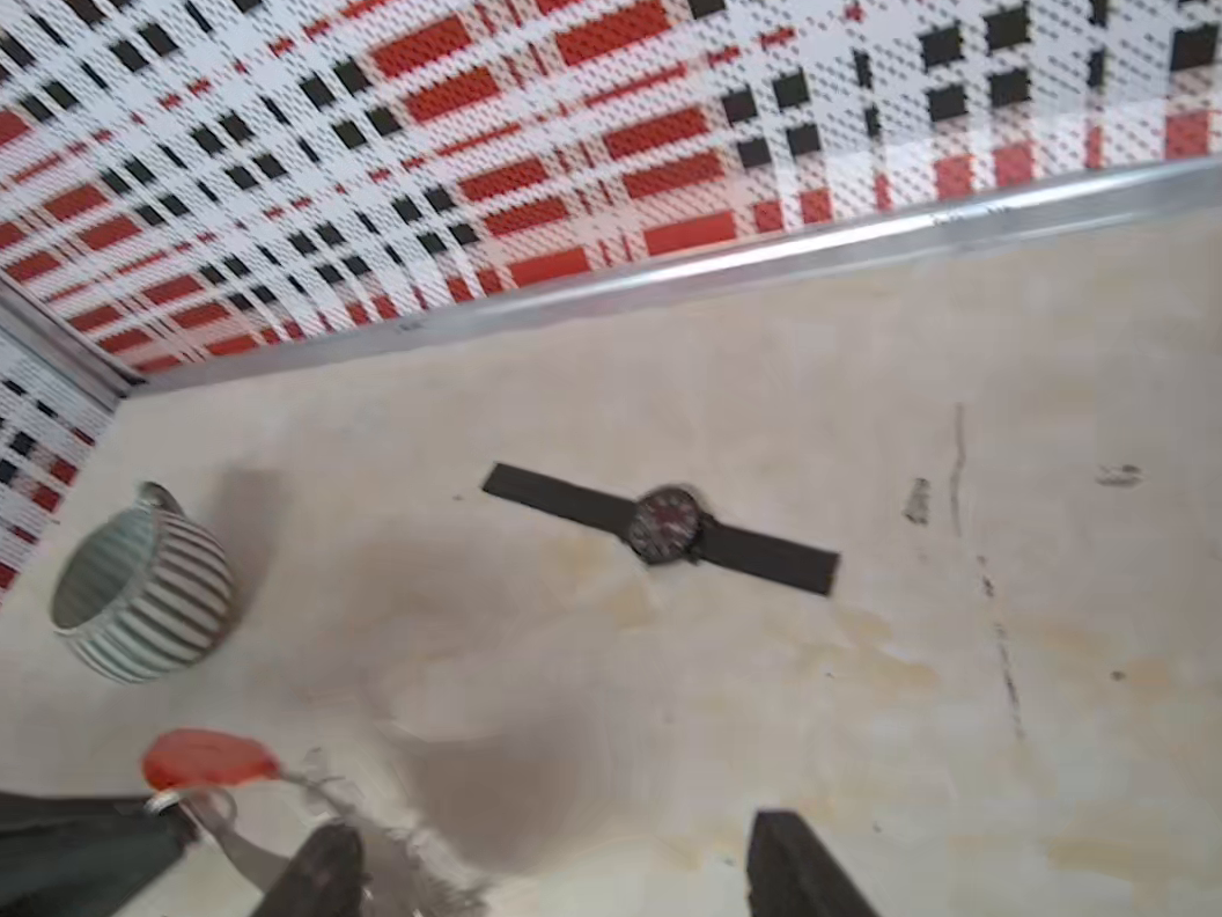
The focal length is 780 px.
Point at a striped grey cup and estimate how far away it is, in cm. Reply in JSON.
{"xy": [141, 592], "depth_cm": 46.7}
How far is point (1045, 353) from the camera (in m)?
0.362
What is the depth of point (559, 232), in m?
0.578
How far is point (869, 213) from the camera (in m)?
0.484
